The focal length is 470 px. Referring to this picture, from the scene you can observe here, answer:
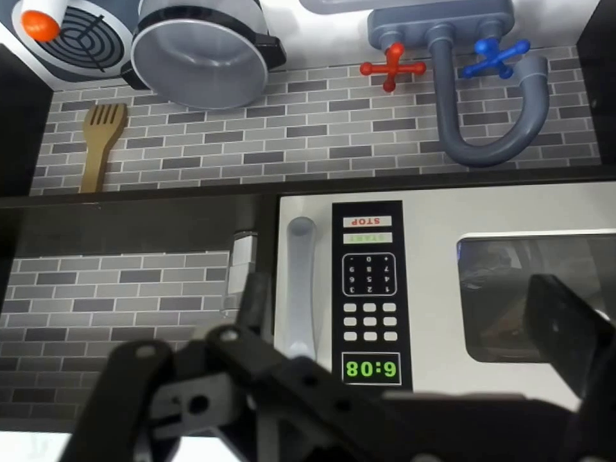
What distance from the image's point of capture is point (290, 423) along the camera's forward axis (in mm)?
90

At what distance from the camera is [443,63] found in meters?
0.413

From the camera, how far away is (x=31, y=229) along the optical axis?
0.410m

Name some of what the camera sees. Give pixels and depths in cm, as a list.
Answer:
- microwave door (434, 289): 29.5 cm
- grey vertical handle (301, 289): 28.5 cm
- open black shelf (139, 222): 38.9 cm

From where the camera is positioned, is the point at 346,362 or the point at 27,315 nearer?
the point at 346,362

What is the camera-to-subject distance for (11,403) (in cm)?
44.4

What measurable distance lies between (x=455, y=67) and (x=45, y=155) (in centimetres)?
44.9

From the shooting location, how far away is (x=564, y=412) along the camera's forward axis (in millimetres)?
91

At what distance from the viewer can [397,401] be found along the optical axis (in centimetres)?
9.3

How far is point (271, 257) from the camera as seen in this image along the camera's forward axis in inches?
12.53

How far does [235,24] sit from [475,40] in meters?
0.220

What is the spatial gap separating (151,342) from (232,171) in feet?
1.274

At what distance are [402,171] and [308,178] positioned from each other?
0.091 metres

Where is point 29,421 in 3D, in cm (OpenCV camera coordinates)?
(-18.4, 12.6, 31.3)

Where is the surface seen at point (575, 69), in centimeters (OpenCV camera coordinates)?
(26.4, -15.9, 46.3)

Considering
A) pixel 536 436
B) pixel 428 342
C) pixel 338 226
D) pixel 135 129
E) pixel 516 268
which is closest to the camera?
pixel 536 436

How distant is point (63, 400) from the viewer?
437 mm

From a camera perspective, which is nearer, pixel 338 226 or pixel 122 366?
pixel 122 366
